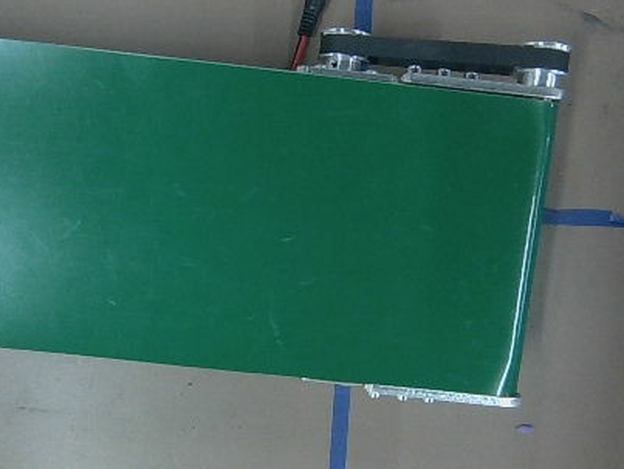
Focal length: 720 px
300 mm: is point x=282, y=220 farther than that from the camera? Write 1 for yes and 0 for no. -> 1
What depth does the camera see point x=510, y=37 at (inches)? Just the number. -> 16.7
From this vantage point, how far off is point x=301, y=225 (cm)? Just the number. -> 35.6
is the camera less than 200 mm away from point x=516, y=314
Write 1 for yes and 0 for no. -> 0
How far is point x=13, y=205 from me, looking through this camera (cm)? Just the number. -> 34.4
